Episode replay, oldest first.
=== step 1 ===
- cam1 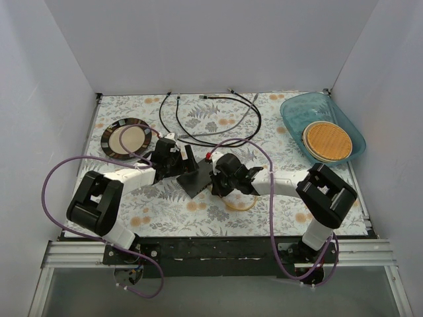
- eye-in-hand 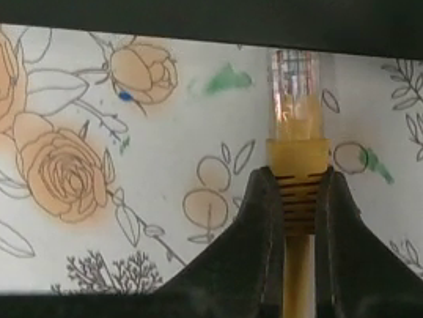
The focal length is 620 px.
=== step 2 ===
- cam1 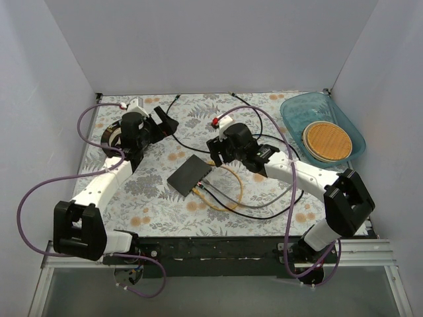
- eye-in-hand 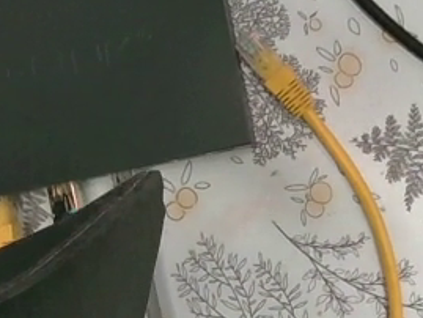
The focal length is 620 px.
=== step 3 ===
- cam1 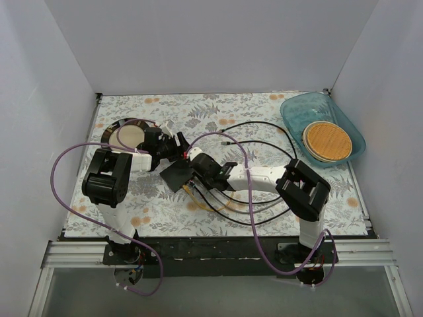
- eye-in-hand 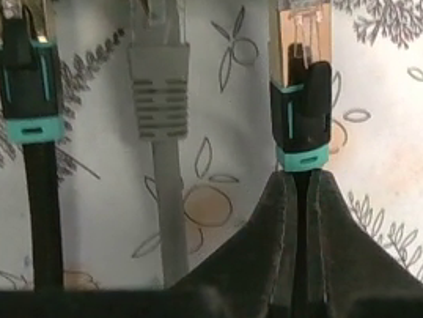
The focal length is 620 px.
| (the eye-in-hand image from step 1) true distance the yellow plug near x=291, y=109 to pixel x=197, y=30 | 1.1 inches. |
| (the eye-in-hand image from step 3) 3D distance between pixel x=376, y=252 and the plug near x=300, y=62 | 2.1 inches. |
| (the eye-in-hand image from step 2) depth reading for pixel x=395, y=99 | 10.7 inches. |
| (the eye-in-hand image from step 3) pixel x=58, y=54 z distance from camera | 6.0 inches. |
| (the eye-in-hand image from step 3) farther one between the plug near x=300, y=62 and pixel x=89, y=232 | Pixel x=89, y=232. |
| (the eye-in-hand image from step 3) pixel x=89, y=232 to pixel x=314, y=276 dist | 3.6 inches. |
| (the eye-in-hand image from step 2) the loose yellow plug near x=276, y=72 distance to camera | 10.6 inches. |
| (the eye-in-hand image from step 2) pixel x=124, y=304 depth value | 4.9 inches. |
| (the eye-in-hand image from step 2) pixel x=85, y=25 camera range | 10.7 inches. |
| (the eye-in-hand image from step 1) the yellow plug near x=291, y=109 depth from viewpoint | 5.4 inches. |
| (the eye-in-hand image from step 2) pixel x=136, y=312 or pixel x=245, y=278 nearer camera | Pixel x=136, y=312. |
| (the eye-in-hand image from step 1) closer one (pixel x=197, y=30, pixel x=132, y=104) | Pixel x=197, y=30. |
